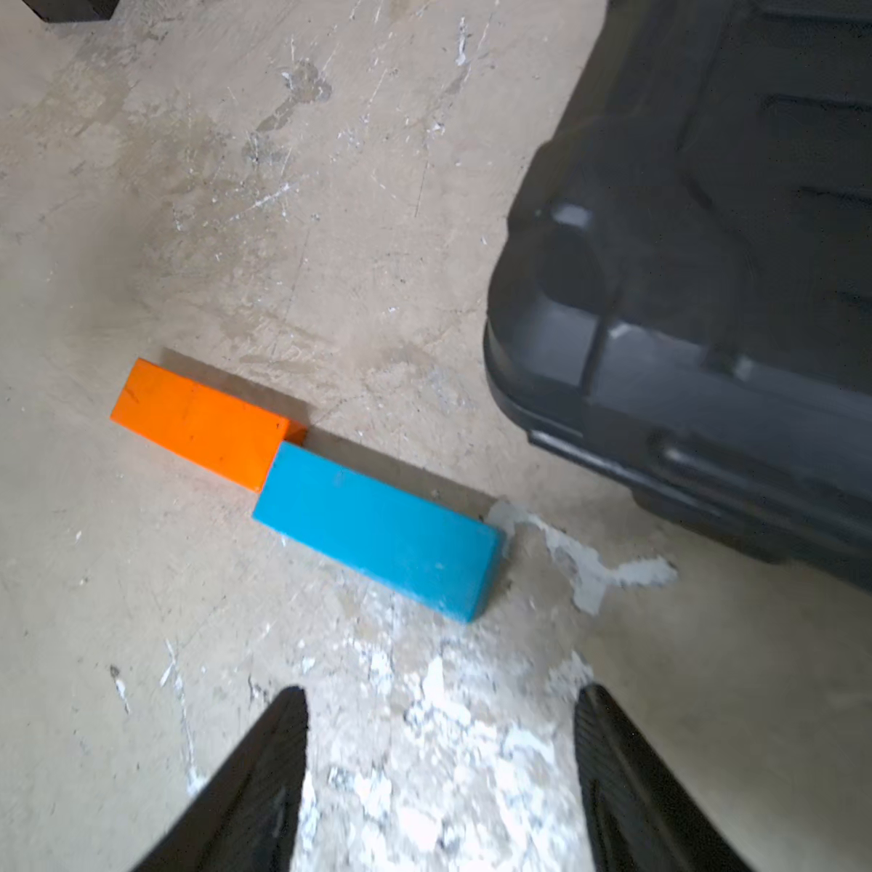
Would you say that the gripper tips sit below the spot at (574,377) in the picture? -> Yep.
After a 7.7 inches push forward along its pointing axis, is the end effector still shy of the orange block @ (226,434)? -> Nope
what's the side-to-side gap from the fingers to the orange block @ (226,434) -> 3.4 inches left.
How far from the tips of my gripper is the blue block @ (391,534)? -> approx 2.9 inches
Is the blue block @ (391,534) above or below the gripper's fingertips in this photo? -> Above.
